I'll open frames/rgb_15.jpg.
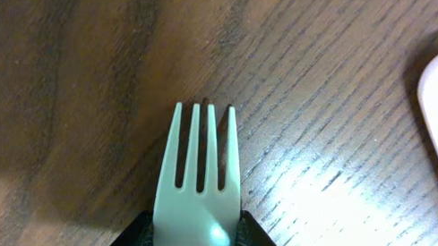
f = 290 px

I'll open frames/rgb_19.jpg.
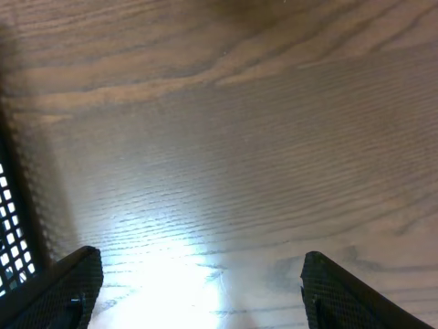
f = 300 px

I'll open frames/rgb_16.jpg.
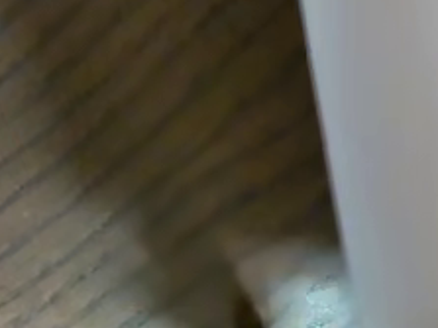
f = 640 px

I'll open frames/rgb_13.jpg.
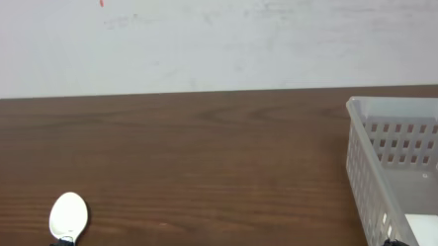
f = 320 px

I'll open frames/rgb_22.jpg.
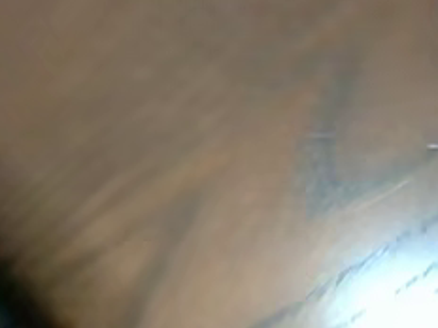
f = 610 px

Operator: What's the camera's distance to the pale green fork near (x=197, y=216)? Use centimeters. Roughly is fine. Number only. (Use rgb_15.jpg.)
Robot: 8
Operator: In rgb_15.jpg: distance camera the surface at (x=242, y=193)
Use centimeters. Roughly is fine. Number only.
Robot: 9
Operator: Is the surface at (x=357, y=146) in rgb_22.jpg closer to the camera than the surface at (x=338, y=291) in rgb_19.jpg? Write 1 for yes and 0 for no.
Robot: 0
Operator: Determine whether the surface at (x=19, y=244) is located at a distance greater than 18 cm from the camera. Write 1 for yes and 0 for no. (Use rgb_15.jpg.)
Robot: 0
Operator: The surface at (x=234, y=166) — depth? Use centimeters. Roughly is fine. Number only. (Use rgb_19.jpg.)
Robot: 29
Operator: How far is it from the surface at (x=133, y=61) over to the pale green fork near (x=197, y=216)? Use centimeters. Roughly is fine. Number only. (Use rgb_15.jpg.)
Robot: 5
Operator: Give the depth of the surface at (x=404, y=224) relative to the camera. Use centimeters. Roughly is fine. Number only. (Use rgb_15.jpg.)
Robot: 10
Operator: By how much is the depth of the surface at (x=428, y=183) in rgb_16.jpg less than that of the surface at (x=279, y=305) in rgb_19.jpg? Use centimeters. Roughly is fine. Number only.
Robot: 24
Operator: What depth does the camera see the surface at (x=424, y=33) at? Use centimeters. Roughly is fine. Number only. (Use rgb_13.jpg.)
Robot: 56
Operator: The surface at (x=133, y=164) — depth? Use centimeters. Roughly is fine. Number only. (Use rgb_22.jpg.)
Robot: 26
